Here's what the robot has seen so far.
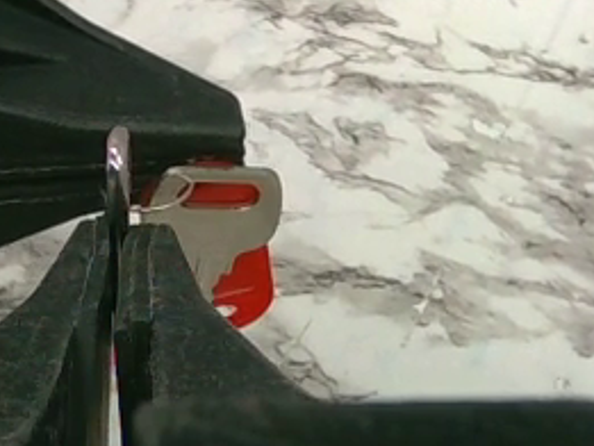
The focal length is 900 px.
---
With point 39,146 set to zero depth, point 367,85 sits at 31.7 centimetres.
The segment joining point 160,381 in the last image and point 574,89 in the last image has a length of 40.9 centimetres.
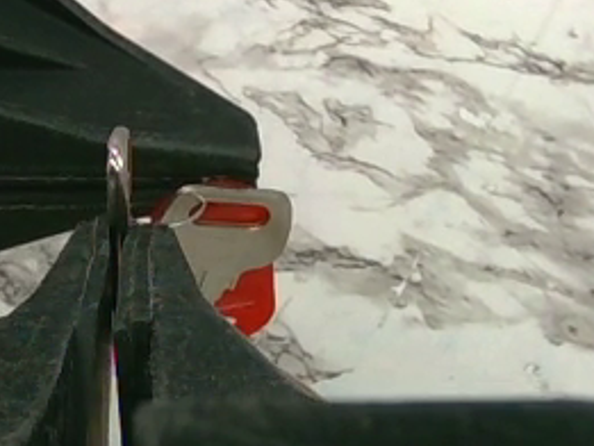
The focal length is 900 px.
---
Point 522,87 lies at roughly 46.0 centimetres from the camera.
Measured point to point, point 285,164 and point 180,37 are 10.8 centimetres apart.
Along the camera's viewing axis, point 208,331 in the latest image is 9.7 centimetres out.
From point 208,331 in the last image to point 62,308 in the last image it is 1.8 centimetres.
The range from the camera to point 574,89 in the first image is 45.6 centimetres.
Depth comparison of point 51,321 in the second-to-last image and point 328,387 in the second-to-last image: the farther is point 328,387 in the second-to-last image.
